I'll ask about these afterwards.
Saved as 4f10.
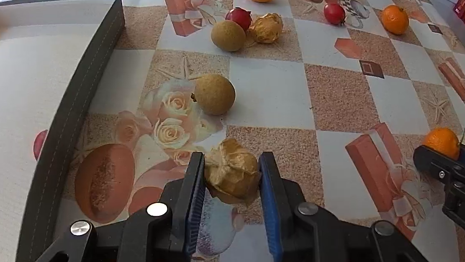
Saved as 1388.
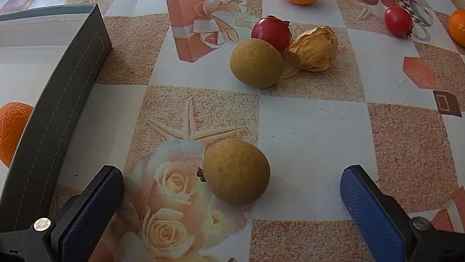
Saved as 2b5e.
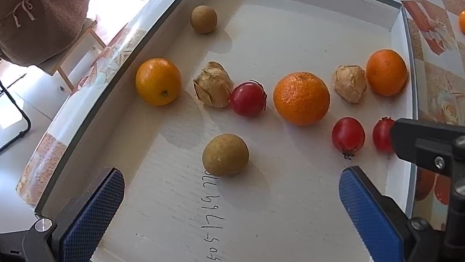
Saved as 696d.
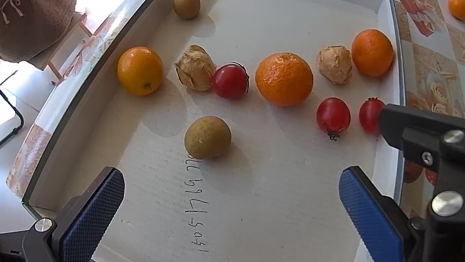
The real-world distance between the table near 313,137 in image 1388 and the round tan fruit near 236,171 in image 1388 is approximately 2 inches.
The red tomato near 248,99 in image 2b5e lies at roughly 7 inches from the camera.
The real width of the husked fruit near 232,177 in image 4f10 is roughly 1 inch.
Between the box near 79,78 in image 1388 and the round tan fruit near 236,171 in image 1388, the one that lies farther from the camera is the box.
